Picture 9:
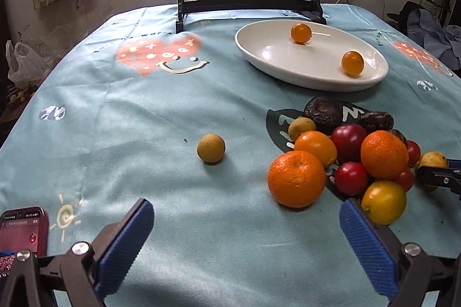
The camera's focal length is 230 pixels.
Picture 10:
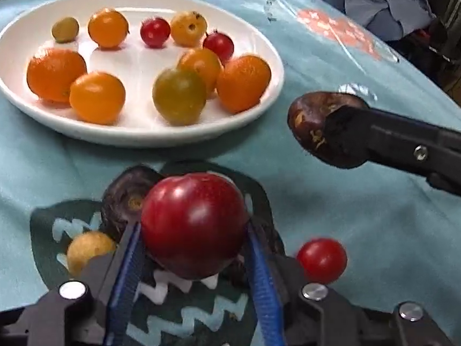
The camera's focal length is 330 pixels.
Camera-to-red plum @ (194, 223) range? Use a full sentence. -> Looking through the camera, the red plum @ (194, 223) is about 104 mm away.
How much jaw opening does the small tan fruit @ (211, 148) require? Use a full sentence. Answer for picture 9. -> To grasp the small tan fruit @ (211, 148), the gripper must open about 26 mm.
